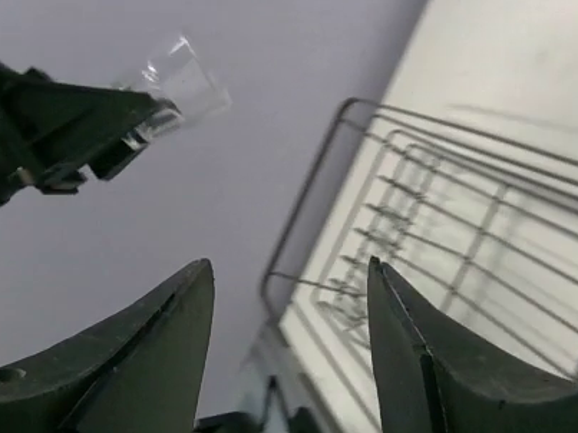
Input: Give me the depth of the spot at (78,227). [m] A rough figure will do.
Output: 0.75
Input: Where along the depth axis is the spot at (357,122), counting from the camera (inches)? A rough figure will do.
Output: 32
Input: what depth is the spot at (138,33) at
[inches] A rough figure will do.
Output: 27
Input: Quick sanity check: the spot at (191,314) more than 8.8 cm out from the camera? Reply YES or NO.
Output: YES
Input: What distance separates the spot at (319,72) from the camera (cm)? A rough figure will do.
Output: 78
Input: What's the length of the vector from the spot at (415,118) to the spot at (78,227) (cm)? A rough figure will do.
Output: 46
